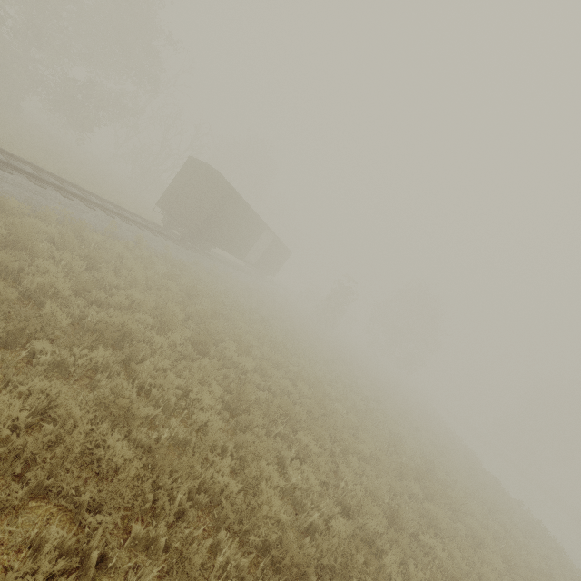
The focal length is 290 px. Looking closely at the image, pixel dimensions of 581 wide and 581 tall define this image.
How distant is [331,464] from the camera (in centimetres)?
741

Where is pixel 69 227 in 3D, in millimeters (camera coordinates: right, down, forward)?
(-6955, -1985, 9141)

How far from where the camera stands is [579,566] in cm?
1705

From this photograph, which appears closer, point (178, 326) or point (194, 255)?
point (178, 326)

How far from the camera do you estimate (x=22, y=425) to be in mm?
3107

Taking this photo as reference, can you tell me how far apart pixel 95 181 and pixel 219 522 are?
852 inches

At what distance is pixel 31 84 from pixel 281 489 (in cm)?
3164

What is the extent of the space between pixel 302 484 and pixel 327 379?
25.5ft

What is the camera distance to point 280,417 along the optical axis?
765 centimetres

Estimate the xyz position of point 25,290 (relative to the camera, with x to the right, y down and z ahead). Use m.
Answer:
(-5.15, 0.01, 5.66)

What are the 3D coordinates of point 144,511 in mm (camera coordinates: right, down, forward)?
(-1795, 2723, 3578)

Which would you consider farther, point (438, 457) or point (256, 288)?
point (256, 288)

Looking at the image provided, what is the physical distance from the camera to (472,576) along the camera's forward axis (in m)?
6.79

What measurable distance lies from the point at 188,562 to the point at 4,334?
395 centimetres

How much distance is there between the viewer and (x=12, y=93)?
2089 centimetres

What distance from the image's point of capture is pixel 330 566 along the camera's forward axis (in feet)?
14.5

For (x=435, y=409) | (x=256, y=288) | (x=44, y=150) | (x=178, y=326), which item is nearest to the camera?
(x=178, y=326)

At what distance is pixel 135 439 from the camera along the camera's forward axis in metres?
4.25

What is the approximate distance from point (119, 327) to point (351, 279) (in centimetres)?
3448

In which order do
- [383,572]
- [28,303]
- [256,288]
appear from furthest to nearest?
[256,288], [28,303], [383,572]
